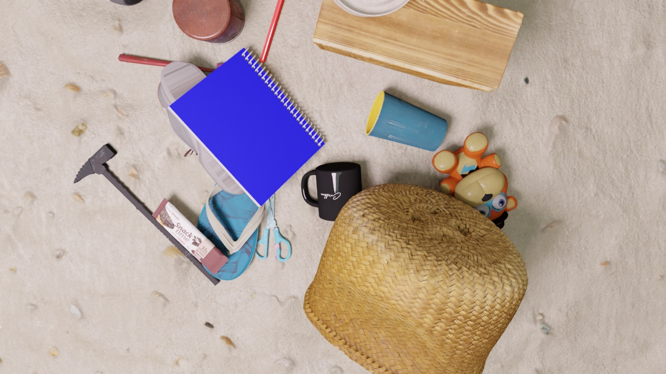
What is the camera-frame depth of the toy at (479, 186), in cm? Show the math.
Opposite edges: (456, 150), (500, 228)
Real size across the line of sight ≈ 15.5 cm
Apparent size = √((500 - 456)² + (228 - 150)²) = 90 px
Focal length ≈ 480 px
Distance = focal length × real size / apparent size = 480 × 15.5 / 90 = 82.7 cm
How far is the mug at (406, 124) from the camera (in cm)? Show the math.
Opposite edges: (370, 110), (441, 143)
Real size across the line of sight ≈ 13.3 cm
Apparent size = √((441 - 370)² + (143 - 110)²) = 78 px
Distance = focal length × real size / apparent size = 480 × 13.3 / 78 = 81.8 cm
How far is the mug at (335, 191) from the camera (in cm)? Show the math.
Opposite edges: (301, 189), (362, 189)
Real size across the line of sight ≈ 10.7 cm
Apparent size = 362 - 301 = 61 px
Distance = focal length × real size / apparent size = 480 × 10.7 / 61 = 84.2 cm
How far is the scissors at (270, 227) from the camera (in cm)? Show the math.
Opposite edges: (274, 194), (260, 259)
Real size across the line of sight ≈ 12.4 cm
Apparent size = √((274 - 260)² + (259 - 194)²) = 66 px
Distance = focal length × real size / apparent size = 480 × 12.4 / 66 = 90.2 cm
